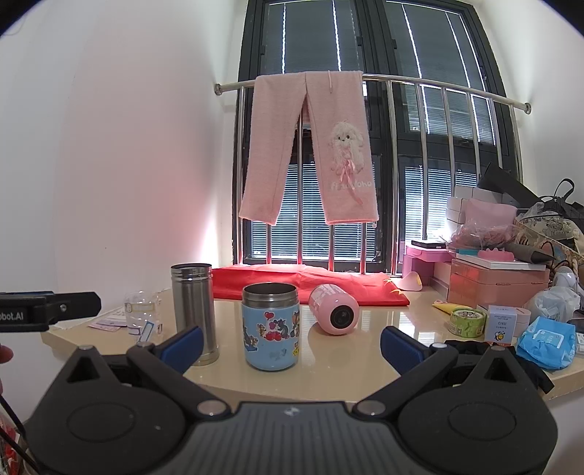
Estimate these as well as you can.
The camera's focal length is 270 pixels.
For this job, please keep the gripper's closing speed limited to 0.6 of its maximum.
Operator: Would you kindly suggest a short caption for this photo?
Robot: Gripper facing a cluttered windowside table
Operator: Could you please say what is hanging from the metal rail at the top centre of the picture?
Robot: Pink trousers
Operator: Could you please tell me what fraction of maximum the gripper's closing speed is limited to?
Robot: 0.6 of its maximum
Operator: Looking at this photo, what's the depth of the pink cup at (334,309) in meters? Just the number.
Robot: 0.476
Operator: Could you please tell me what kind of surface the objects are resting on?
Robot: A light beige tabletop
